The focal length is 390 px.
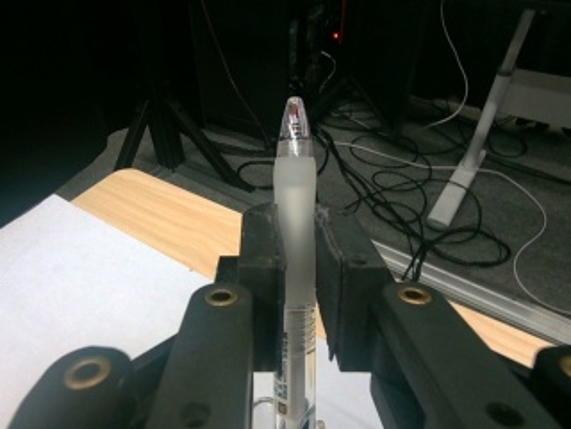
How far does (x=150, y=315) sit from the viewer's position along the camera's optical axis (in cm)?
30.6

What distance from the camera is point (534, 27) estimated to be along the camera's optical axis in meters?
1.336

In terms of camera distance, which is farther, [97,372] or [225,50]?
[225,50]

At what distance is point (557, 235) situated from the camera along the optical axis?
4.274 feet

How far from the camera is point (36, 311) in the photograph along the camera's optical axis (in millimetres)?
305

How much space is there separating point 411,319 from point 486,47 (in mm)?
1835

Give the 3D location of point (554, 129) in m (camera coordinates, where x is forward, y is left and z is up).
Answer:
(1.752, -1.165, 0.370)

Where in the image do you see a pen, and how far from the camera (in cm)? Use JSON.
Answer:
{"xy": [295, 179], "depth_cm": 10.2}

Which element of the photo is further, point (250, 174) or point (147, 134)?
point (147, 134)

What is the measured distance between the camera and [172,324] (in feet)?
0.983

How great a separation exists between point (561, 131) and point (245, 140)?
1371mm

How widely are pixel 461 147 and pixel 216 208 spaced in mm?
1501

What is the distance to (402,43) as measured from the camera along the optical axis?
4.529ft

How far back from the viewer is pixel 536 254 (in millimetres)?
1238

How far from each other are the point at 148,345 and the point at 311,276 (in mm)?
228

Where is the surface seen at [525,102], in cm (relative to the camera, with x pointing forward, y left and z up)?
(132.5, -79.1, 36.9)

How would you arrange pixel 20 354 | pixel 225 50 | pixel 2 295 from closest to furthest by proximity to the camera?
pixel 20 354
pixel 2 295
pixel 225 50

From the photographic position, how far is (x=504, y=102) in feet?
4.441
